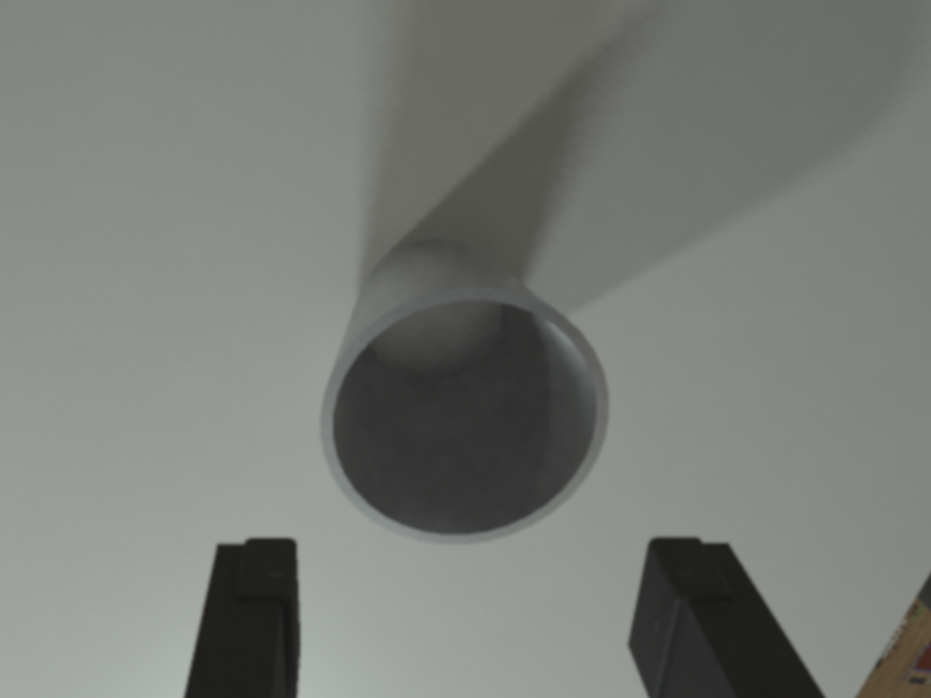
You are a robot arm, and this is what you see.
How far across, left or right, is the spot at [83, 245] from the jaws (inches)?

left: 4.1 in

How far across, left or right, is the spot at [771, 583] from the jaws (inches)?

right: 5.4 in

How far across, left or right, is the spot at [63, 294] from the jaws (inches)?

left: 4.4 in

hand lined up w/ the cup to within 0.41 in? Yes or no?

no

